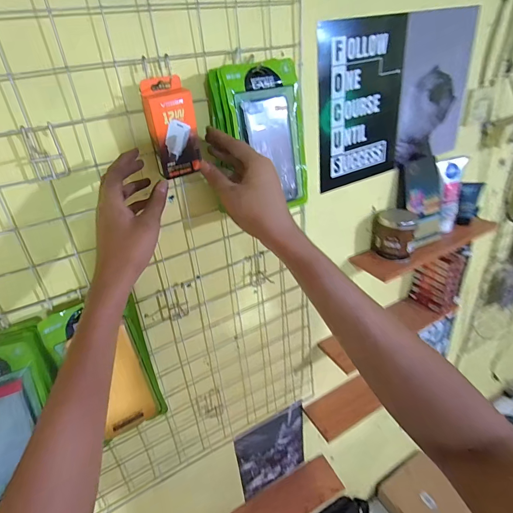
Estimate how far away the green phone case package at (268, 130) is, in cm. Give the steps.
Edge pixels: (276, 59), (289, 206)
Real size: about 21.2 cm
Apparent size = sqrt((289 - 276)^2 + (206 - 59)^2) = 148 px
Focal length: about 310 px
Depth = focal length * real size / apparent size = 310 * 21.2 / 148 = 44.4 cm
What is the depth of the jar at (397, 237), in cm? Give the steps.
Edge pixels: (394, 208), (394, 260)
Real size: about 11.7 cm
Apparent size = 260 - 208 = 52 px
Depth = focal length * real size / apparent size = 310 * 11.7 / 52 = 69.8 cm
